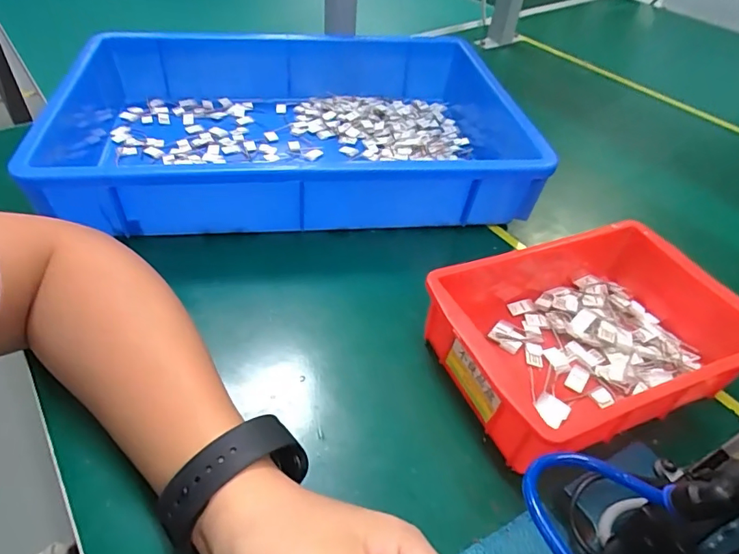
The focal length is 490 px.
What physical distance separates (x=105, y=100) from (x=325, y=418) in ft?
1.454

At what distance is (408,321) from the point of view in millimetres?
383

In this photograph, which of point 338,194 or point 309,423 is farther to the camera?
point 338,194

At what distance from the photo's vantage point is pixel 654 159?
617 mm

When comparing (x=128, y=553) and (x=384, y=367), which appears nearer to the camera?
(x=128, y=553)

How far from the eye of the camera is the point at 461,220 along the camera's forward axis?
1.498 feet

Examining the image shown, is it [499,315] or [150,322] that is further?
[499,315]

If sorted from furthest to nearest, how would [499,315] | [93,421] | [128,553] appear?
[499,315] → [93,421] → [128,553]

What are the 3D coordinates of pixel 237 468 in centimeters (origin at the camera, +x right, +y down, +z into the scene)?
(-6.3, 9.1, 22.9)

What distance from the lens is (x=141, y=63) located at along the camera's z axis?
53.6 centimetres

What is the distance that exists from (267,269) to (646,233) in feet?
0.999

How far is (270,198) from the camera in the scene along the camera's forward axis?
391 millimetres

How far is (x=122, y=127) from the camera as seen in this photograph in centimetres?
50.8

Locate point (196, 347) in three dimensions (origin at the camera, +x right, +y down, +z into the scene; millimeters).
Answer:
(-101, 41, 280)

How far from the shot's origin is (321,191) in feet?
1.293

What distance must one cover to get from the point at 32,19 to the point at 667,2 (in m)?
1.217

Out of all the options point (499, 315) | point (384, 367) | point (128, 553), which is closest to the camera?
point (128, 553)

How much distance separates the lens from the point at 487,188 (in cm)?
42.5

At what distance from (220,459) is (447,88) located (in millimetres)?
552

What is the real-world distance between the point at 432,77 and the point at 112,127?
0.383m

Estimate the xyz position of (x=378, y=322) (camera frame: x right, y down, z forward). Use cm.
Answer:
(0.6, 3.5, 38.0)

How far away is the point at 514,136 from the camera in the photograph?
0.592 metres

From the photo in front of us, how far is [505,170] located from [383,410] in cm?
21.9
